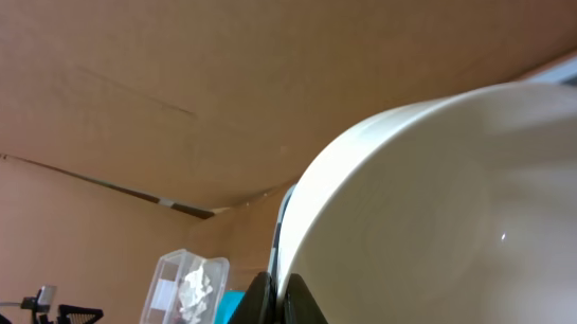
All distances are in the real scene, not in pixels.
Calculate the distance from the spot at 266,37 to the spot at 127,130.
That's roughly 37 cm.

Tell me how far into the scene the spot at 127,130 sits, measured from the camera.
I'd estimate 58 cm.

Is the distance from the camera to the spot at 80,184 greater than the distance to the spot at 205,205?
Yes.

